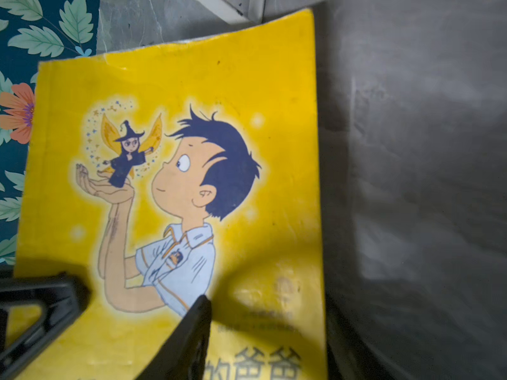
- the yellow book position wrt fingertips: left by 1.7 inches, then up by 1.2 inches, then forward by 1.1 inches
